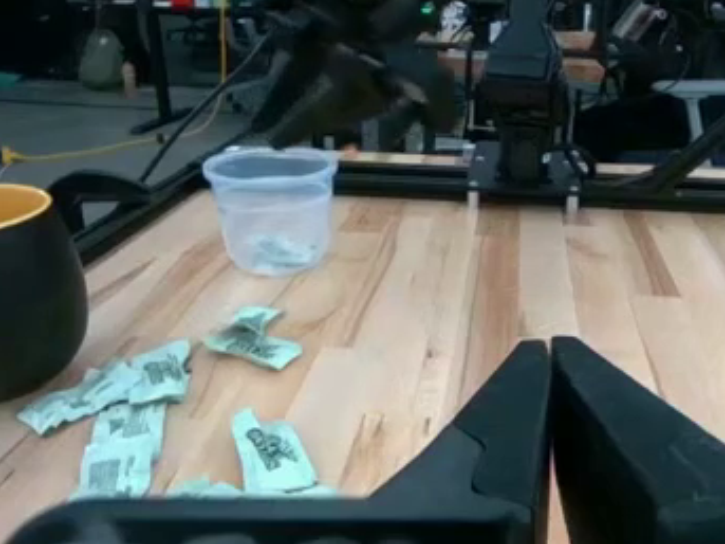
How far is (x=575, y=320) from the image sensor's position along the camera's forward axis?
50.1 cm

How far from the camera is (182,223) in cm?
70.7

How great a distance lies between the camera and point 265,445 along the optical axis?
379mm

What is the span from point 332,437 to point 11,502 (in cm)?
15.2

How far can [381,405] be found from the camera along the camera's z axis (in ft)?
1.365

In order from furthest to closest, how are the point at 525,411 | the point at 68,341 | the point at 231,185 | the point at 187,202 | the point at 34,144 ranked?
the point at 34,144 > the point at 187,202 > the point at 231,185 > the point at 68,341 > the point at 525,411

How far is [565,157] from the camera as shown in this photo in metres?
0.775

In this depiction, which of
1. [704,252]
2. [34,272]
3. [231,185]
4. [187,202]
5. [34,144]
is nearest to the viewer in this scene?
[34,272]

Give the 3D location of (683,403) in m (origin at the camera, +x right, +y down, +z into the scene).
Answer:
(0.198, 0.082, 0.398)

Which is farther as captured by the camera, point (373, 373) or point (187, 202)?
point (187, 202)

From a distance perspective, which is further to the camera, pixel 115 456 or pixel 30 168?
pixel 30 168

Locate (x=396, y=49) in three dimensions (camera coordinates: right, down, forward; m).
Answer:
(0.022, -0.136, 0.417)

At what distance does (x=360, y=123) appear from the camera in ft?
1.514

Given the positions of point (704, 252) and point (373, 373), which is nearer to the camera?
point (373, 373)

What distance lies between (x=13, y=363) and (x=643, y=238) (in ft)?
1.727

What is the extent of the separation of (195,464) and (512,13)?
1.727 feet

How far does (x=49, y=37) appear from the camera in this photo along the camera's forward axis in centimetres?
468.5

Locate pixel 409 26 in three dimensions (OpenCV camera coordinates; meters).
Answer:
(0.031, -0.161, 0.447)

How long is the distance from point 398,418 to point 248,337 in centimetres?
13.9

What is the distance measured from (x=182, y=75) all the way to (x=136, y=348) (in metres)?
3.983

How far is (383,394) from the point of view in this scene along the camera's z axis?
42.7 cm

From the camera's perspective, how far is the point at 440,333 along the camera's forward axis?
494 mm

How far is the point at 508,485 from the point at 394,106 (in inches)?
16.25
